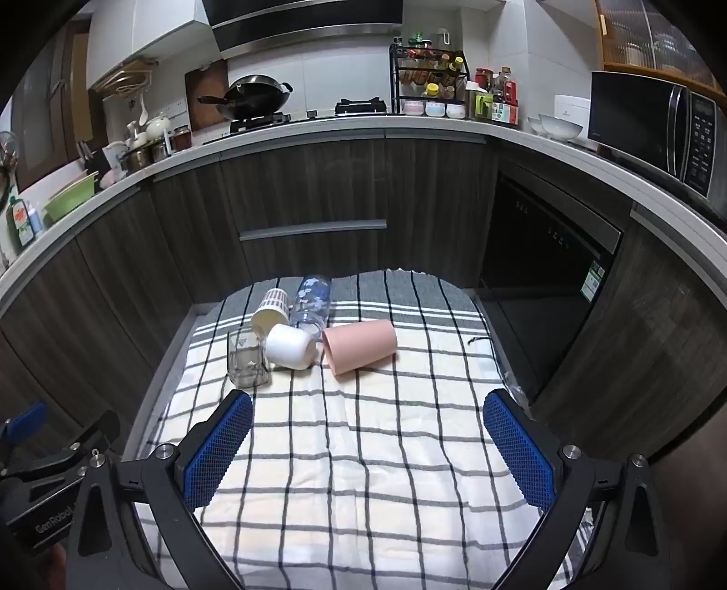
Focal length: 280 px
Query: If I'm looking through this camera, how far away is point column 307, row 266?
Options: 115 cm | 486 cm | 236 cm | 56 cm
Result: 115 cm
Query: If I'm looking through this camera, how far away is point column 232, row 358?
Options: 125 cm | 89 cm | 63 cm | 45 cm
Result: 45 cm
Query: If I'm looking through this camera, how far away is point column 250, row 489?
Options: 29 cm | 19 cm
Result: 29 cm
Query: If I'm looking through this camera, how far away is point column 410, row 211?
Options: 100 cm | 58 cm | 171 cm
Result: 100 cm
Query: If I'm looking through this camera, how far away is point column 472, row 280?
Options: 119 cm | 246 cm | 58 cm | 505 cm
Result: 119 cm
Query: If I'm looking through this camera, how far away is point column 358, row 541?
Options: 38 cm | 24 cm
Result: 24 cm
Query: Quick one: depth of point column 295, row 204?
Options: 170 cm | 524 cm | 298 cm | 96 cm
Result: 96 cm
